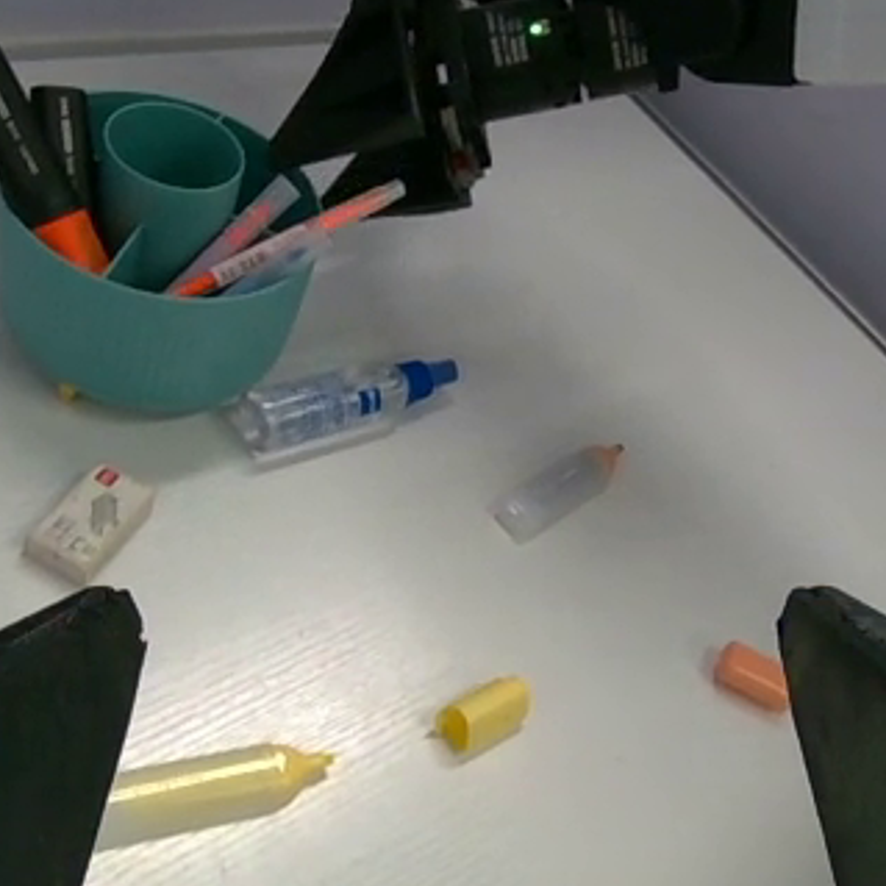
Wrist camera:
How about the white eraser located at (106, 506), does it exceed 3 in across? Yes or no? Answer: no
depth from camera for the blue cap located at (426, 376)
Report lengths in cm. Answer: 59.1 cm
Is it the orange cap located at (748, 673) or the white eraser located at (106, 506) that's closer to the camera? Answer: the white eraser
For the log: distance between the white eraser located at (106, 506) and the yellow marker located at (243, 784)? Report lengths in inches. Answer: 5.5 in
